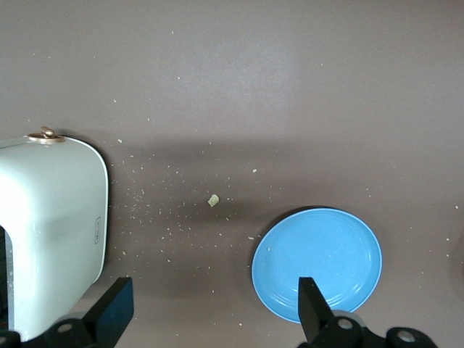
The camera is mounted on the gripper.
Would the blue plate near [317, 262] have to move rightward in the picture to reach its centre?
No.
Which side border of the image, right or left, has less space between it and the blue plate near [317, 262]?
Right.
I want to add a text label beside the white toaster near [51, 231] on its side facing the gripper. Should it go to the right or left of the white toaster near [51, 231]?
Right.
